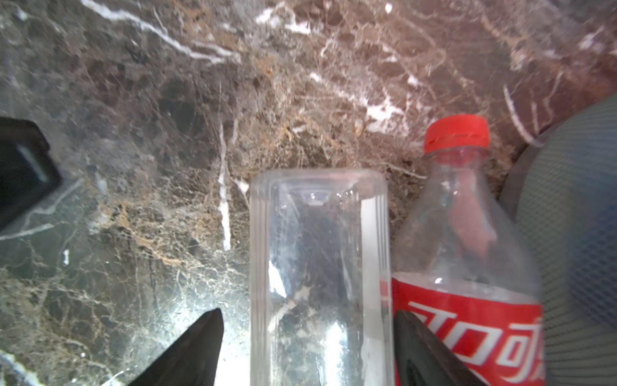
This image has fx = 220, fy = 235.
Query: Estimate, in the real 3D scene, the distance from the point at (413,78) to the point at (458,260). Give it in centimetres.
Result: 13.1 cm
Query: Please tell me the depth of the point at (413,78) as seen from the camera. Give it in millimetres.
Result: 164 mm
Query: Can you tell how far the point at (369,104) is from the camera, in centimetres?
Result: 16.1 cm
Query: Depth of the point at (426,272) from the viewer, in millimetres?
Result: 97 mm
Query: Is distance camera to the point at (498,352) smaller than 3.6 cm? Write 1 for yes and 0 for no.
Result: 0
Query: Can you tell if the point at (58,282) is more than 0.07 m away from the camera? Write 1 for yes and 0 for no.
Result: 1
